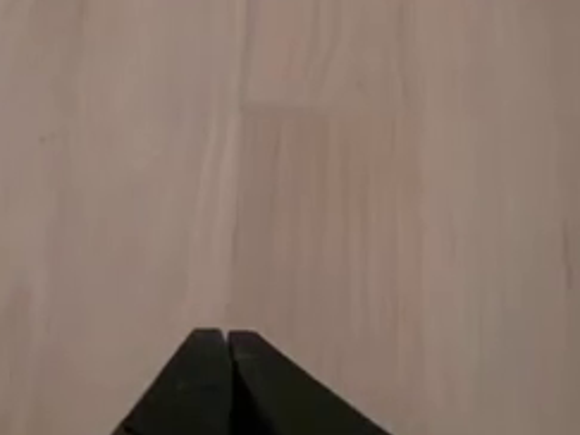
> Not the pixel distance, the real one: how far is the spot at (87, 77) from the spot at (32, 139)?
2.4 centimeters
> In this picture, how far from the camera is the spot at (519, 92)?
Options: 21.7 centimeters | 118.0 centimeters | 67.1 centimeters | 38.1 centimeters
21.7 centimeters
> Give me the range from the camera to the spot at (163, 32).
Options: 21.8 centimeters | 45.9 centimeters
21.8 centimeters
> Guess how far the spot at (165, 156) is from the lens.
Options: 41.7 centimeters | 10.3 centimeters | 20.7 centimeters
20.7 centimeters
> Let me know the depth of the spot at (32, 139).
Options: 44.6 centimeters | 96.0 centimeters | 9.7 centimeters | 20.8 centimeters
20.8 centimeters
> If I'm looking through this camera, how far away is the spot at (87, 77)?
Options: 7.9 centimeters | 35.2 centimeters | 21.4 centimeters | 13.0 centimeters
21.4 centimeters
